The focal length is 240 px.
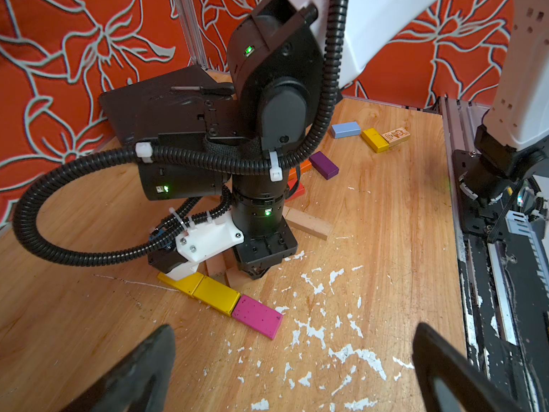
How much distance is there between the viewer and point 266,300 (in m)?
0.341

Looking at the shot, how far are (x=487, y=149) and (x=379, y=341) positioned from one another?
323mm

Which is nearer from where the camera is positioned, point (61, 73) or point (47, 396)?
point (47, 396)

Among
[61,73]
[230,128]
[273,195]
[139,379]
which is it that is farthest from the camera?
[61,73]

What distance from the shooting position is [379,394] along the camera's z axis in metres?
0.273

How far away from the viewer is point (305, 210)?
0.423 m

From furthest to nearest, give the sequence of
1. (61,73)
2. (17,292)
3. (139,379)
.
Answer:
1. (61,73)
2. (17,292)
3. (139,379)

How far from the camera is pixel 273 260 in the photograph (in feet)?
0.888

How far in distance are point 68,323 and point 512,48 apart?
2.118 feet

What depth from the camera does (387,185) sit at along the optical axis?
1.464 feet

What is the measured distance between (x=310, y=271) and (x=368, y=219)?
13.8cm

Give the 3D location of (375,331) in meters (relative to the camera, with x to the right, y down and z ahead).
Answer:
(0.133, 0.153, 0.308)

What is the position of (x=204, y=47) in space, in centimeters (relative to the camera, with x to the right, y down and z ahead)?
(-21.9, -47.2, 77.1)

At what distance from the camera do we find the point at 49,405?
0.293 m

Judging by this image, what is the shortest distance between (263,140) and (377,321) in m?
0.276

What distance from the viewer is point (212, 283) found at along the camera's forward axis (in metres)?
0.345

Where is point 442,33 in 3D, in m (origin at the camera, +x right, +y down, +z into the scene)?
(0.396, -0.381, 0.524)

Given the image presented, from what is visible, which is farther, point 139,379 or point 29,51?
point 29,51

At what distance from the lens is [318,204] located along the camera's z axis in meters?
0.430

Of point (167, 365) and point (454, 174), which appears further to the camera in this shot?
point (454, 174)

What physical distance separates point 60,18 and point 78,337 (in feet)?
1.657

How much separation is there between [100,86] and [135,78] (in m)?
0.095

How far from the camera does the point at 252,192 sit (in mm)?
228
